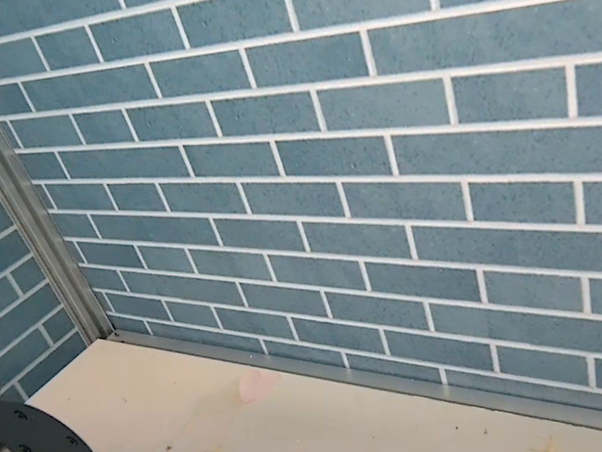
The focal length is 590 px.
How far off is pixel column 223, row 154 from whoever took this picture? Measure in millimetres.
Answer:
616 millimetres.
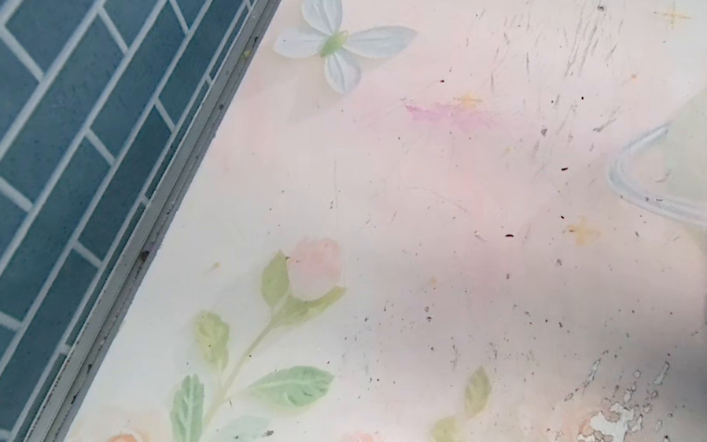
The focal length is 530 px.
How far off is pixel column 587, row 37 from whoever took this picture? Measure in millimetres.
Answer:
449 millimetres.
